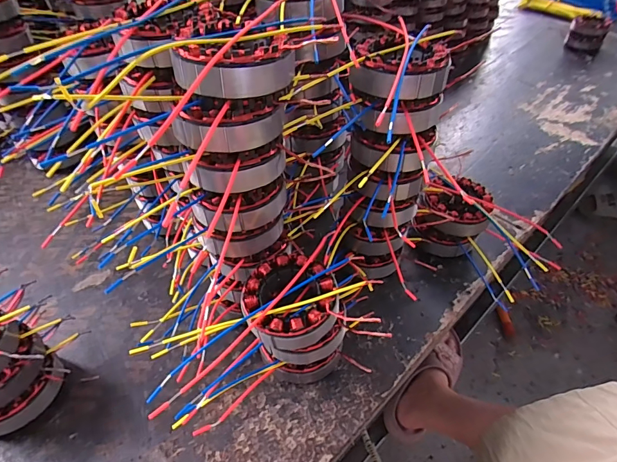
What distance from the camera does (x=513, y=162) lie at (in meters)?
0.66

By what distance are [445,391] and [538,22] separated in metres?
1.11

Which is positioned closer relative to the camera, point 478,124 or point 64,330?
point 64,330

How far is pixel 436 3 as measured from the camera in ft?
2.80

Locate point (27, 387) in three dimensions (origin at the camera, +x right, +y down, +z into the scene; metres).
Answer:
(-0.261, 0.146, 0.358)

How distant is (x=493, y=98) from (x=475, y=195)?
45.6cm

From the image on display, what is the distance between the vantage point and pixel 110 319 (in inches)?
17.99

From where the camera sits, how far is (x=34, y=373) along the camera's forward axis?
0.36 meters

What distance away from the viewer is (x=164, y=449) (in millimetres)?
358

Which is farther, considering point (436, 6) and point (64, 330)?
point (436, 6)

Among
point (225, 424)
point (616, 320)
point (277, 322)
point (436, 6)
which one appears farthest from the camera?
point (616, 320)

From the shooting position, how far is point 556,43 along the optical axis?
101.7cm

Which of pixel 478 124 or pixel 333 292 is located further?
pixel 478 124

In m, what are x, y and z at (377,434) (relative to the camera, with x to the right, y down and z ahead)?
(0.129, 0.380, 0.715)

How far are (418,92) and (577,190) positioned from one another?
1.12 meters

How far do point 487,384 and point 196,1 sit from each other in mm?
974

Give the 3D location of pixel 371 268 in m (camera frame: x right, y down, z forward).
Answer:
(0.078, 0.047, 0.480)

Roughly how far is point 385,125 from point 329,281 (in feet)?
0.51

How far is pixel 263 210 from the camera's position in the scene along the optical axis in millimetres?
351

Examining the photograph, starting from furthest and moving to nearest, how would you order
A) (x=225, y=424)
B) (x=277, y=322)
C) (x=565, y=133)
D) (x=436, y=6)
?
(x=436, y=6)
(x=565, y=133)
(x=225, y=424)
(x=277, y=322)

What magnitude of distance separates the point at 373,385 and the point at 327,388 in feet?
0.16

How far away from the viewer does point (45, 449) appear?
1.178 ft

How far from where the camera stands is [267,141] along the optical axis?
299mm
